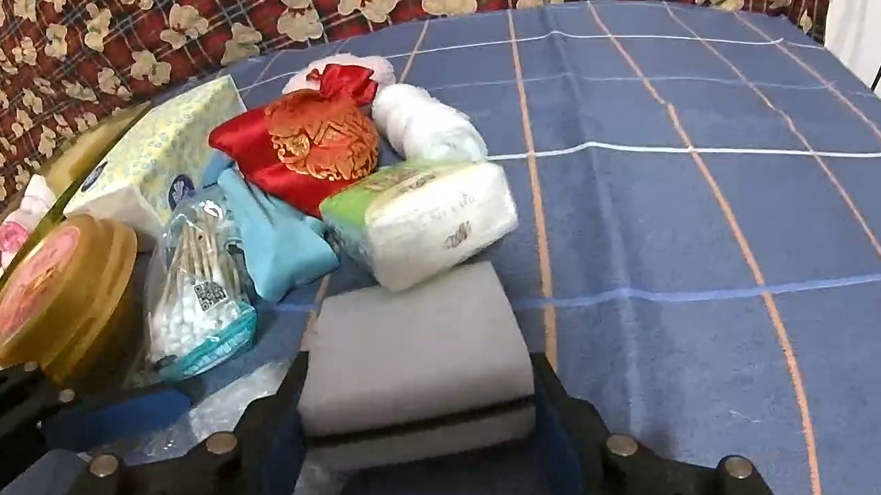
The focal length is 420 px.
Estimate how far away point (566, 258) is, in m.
0.15
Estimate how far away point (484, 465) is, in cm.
10.9
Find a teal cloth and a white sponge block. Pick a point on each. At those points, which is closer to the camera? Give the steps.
Teal cloth: pixel (286, 252), depth: about 16.3 cm
White sponge block: pixel (438, 348), depth: about 10.0 cm
Compare the depths: 10.0 < 16.3
Answer: white sponge block
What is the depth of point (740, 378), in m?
0.10
